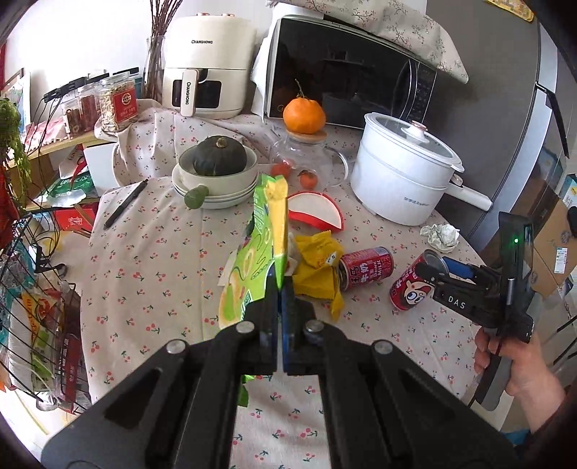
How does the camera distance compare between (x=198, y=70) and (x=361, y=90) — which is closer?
(x=198, y=70)

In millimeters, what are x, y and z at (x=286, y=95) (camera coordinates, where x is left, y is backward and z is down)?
(-16, -419, -285)

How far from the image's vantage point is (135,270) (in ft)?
0.874

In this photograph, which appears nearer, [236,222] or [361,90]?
[236,222]

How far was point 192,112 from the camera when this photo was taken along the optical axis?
42.7 centimetres

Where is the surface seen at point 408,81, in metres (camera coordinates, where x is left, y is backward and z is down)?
(-0.328, -0.404, -0.371)

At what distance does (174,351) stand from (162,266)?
0.260 meters

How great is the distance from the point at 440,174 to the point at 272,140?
34.5 cm

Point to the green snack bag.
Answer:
(260, 245)

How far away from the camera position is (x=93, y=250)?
0.271 metres

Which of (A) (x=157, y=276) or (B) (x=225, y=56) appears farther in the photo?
(B) (x=225, y=56)

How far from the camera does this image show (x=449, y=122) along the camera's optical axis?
0.524 meters

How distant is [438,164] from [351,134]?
0.962ft

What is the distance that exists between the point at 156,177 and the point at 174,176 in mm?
146

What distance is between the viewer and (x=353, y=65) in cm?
38.0

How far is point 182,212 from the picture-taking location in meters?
0.374

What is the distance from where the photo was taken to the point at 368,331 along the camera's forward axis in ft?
0.839

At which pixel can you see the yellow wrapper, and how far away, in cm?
[317,267], 28.0 cm

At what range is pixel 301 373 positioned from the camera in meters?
0.067
